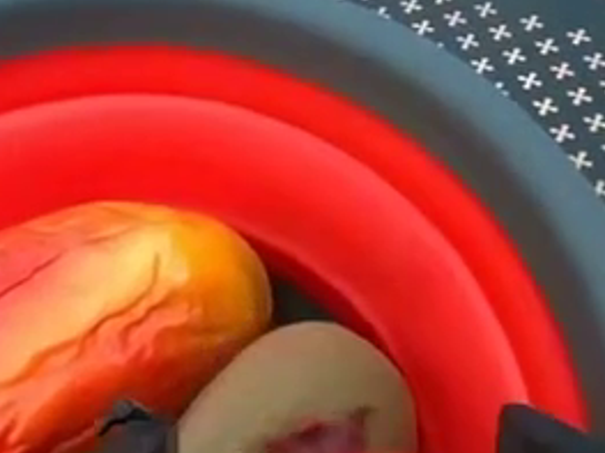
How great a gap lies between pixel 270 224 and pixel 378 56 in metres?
0.049

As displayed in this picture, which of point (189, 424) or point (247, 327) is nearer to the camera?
point (189, 424)

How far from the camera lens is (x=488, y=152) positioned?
0.443 feet

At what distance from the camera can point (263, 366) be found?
5.72 inches

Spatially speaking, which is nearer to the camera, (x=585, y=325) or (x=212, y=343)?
(x=585, y=325)

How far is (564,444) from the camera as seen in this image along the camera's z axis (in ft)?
0.293

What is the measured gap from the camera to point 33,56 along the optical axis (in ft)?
0.554

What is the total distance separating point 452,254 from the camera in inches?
5.86

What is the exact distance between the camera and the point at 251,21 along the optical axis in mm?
158

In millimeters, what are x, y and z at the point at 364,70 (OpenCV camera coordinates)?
(12, -30, 150)

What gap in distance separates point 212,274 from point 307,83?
4.5 cm

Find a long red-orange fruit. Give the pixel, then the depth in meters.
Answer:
(5, 378), 0.137 meters

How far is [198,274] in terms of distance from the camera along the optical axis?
15.9 centimetres

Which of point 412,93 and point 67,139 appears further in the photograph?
point 67,139

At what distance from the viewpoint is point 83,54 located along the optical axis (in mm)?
170

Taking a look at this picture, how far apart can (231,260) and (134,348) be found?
32 millimetres

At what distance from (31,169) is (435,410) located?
107 mm

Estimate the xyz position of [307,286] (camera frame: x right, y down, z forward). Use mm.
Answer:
(1, 14, 177)
